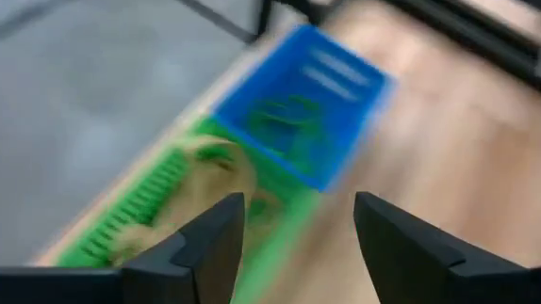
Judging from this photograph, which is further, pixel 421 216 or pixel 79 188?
pixel 79 188

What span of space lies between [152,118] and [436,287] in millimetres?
1300

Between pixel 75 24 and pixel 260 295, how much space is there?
162.0 cm

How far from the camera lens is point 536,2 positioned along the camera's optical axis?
0.477 metres

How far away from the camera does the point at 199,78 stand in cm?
136.2

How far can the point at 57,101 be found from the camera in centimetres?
122.0

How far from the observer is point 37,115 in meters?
1.183

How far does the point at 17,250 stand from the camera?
3.202ft

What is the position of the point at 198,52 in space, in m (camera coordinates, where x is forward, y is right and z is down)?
(1.426, -0.335, -0.465)

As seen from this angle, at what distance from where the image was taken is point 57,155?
1125mm

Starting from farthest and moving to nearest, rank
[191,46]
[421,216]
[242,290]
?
[191,46] > [421,216] > [242,290]

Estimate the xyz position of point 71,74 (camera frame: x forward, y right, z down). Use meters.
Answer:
(1.283, -0.836, -0.324)

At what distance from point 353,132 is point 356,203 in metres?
0.202

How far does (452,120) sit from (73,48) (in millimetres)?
1523

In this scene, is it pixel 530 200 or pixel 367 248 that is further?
pixel 530 200

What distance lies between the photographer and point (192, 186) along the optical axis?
245 mm

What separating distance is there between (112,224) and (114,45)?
4.651 feet

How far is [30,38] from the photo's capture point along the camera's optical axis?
4.385 feet

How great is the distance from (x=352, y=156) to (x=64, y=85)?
4.447 feet

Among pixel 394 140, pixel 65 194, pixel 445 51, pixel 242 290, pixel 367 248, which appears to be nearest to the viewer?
pixel 367 248

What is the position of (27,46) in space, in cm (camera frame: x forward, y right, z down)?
(131.5, -104.1, -45.3)

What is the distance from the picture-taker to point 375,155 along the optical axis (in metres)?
0.315

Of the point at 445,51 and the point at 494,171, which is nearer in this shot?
the point at 494,171
